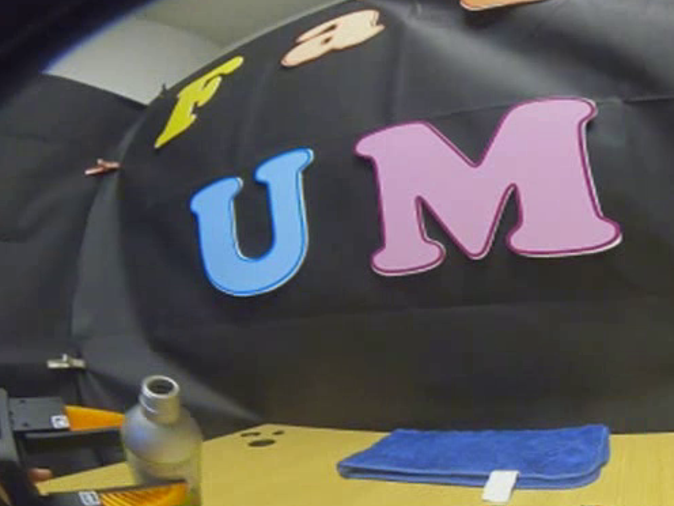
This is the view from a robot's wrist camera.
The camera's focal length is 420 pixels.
Question: how far is it the surface at (430,498) to the surface at (545,437)
A) 11.9 centimeters
B) 18.3 centimeters
Answer: B) 18.3 centimeters

Question: From where the camera is, is the surface at (310,392) the more distant one compared to the surface at (613,463)?
A) Yes
B) No
Answer: A) Yes

Question: Distance from camera: which is greater, the surface at (632,437) or the surface at (402,388)?
A) the surface at (402,388)
B) the surface at (632,437)
Answer: A) the surface at (402,388)

Question: what is distance of the surface at (545,437) to the camera
A) 22.0 centimeters
B) 40.2 centimeters
C) 73.6 centimeters
Answer: B) 40.2 centimeters

